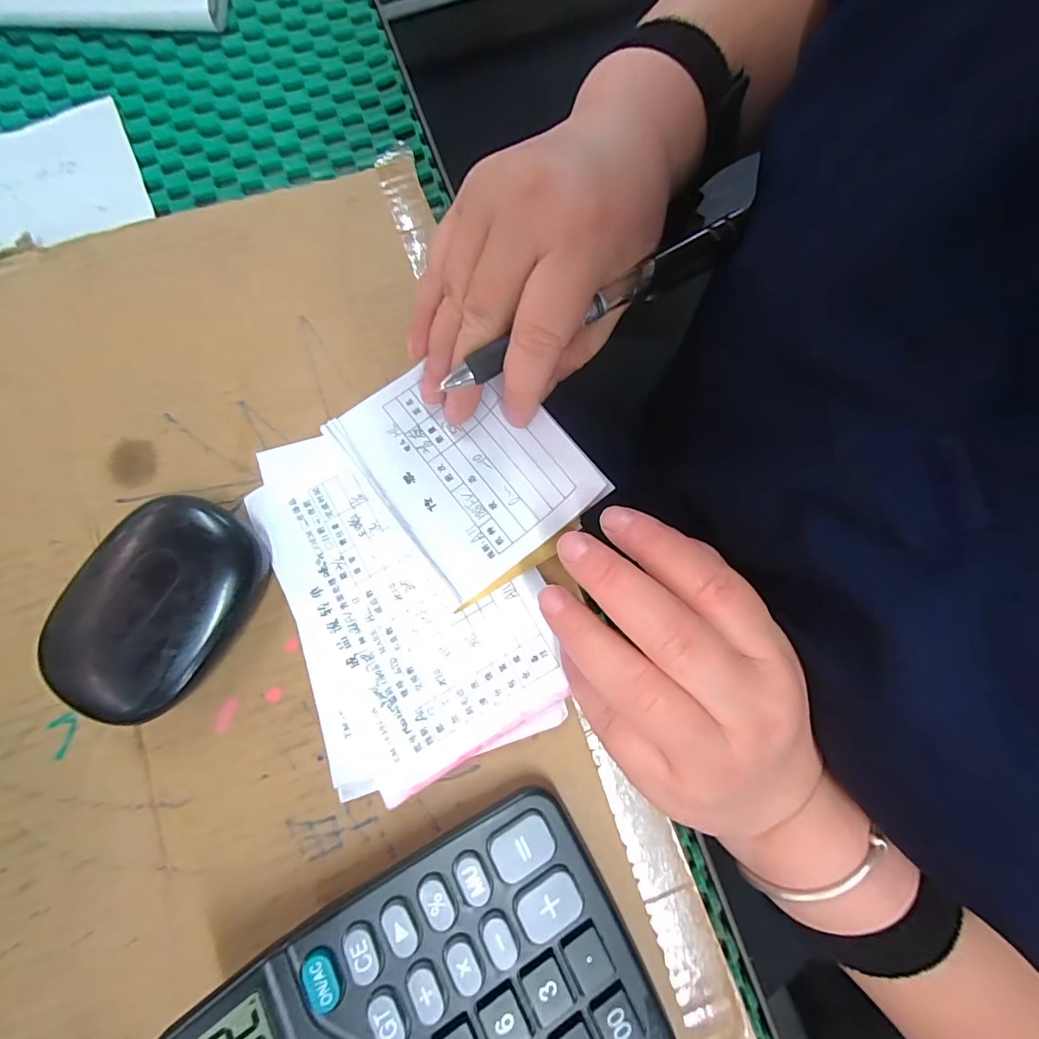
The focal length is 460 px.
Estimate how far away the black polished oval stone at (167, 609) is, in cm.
18.7
